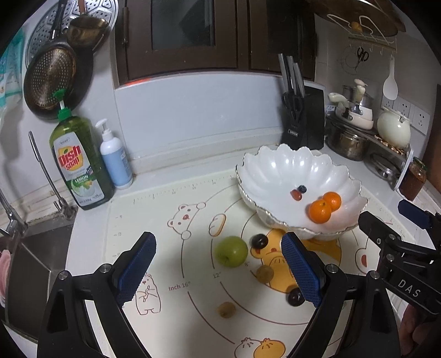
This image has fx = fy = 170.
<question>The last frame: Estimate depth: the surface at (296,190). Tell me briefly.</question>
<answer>Somewhere near 0.342 metres.</answer>
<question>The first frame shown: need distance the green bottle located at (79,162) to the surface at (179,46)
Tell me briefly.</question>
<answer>0.408 metres or so.</answer>
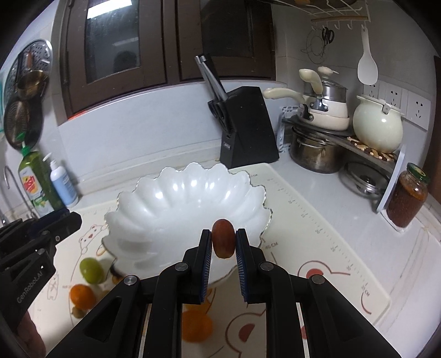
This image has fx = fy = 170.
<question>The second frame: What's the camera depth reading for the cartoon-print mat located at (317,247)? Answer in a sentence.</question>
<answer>It's about 0.256 metres away.</answer>
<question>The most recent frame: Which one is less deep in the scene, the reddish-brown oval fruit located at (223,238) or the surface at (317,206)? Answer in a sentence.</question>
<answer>The closer one is the reddish-brown oval fruit located at (223,238).</answer>
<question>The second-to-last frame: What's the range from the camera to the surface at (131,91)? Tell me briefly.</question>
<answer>About 0.330 metres from the camera.</answer>
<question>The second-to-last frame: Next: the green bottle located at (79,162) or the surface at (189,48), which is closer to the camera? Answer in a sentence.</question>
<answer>The green bottle located at (79,162) is nearer the lens.</answer>
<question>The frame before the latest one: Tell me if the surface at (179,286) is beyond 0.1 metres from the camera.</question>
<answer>Yes</answer>
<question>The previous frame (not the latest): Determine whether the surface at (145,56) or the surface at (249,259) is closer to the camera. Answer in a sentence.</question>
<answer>The closer one is the surface at (249,259).</answer>
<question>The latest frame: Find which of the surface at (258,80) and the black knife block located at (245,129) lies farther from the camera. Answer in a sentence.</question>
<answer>The surface at (258,80), it's more distant.</answer>
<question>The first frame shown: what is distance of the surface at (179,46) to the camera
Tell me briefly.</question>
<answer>Depth: 0.353 metres.</answer>
